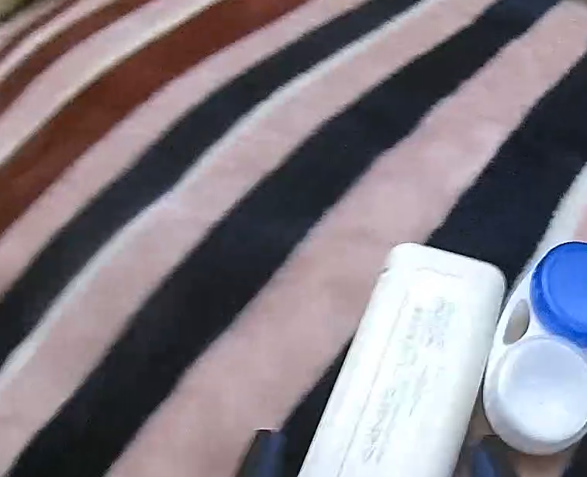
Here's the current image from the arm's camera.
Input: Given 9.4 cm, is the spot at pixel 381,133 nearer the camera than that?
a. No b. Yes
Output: a.
